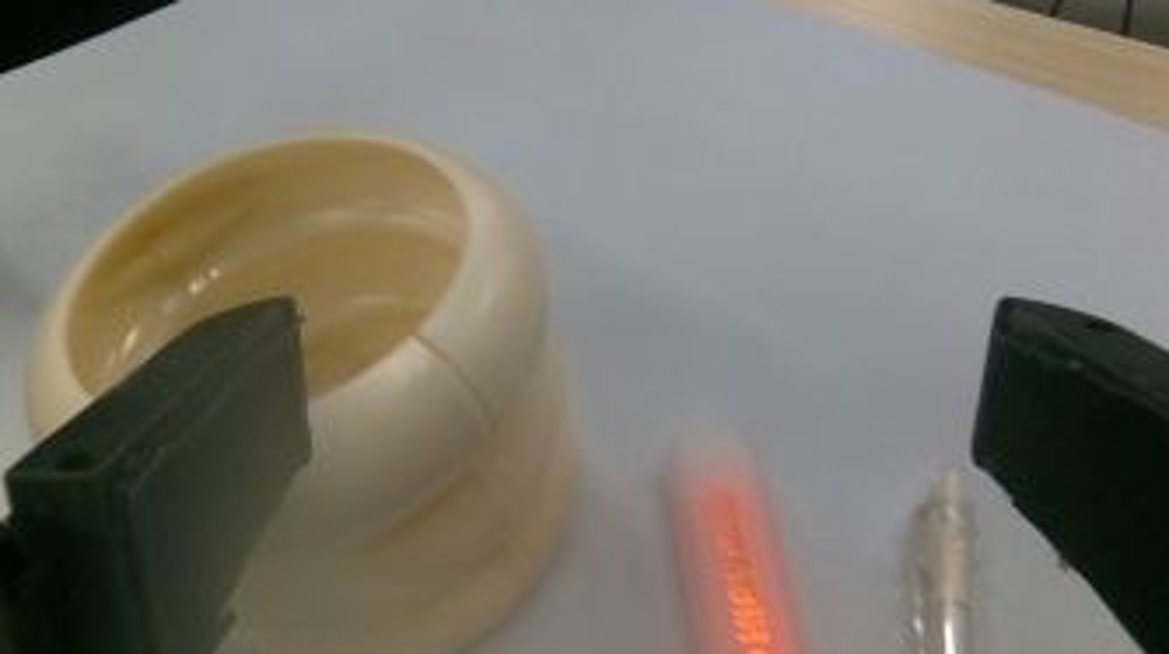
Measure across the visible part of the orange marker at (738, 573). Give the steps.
True span ≈ 2.4 cm
Edges: (682, 585), (782, 565)
Span in the image = √((782 - 682)² + (585 - 565)²) = 102 px
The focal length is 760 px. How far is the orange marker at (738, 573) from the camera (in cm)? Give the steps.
Depth = focal length · true span / span in the image = 760 · 2.4 / 102 = 17.9 cm
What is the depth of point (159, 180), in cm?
34.3
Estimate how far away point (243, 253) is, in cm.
19.1
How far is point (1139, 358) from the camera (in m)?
0.07
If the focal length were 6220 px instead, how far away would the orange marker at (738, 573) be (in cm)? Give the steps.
Depth = focal length · true span / span in the image = 6220 · 2.4 / 102 = 146.4 cm
